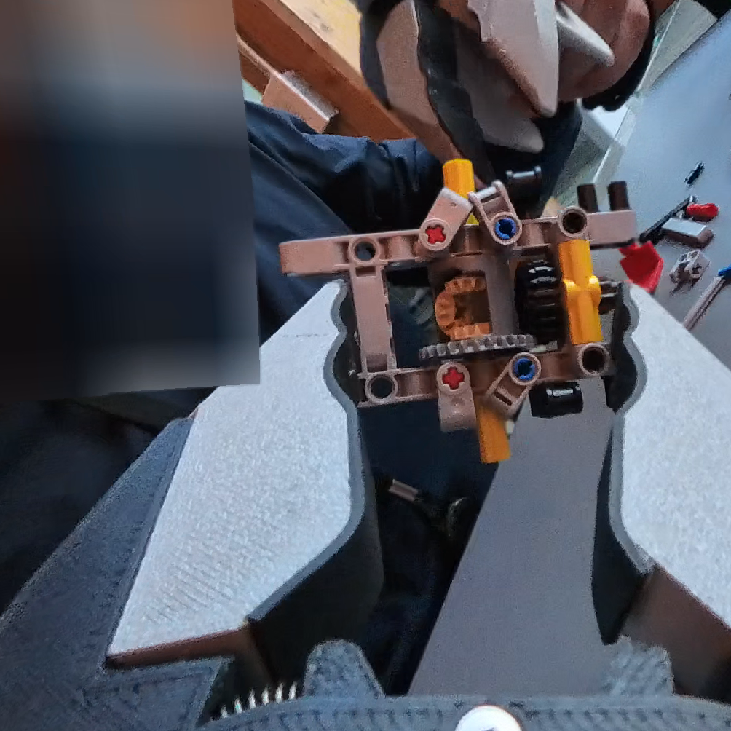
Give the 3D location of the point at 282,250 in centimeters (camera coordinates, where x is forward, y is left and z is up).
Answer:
(14.1, 1.7, 2.7)

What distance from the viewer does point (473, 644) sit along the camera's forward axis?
23.4 cm

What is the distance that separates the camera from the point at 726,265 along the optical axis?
0.25 meters

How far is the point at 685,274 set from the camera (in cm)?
26.8

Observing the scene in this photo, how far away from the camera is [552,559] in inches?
8.75

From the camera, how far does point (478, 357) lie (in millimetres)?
131

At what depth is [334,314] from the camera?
0.402ft

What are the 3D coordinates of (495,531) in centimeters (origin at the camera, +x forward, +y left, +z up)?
(27.8, -6.6, -7.9)

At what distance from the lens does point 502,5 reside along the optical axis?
148mm

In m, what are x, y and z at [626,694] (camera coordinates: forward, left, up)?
(0.054, -0.026, -0.032)

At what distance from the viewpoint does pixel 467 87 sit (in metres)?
0.20

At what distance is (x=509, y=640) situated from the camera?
21.3 centimetres
